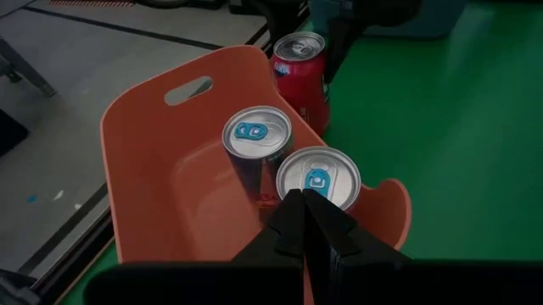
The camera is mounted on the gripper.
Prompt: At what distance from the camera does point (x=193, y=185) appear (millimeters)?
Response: It's roughly 337 mm from the lens.

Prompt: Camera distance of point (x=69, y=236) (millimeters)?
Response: It's 1321 mm away.

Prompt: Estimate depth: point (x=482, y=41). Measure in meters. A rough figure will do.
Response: Somewhere near 0.43 m.

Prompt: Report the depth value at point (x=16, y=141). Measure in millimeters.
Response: The depth is 1815 mm.

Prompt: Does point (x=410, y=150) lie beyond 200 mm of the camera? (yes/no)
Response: yes

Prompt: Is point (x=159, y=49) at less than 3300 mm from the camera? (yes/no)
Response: yes

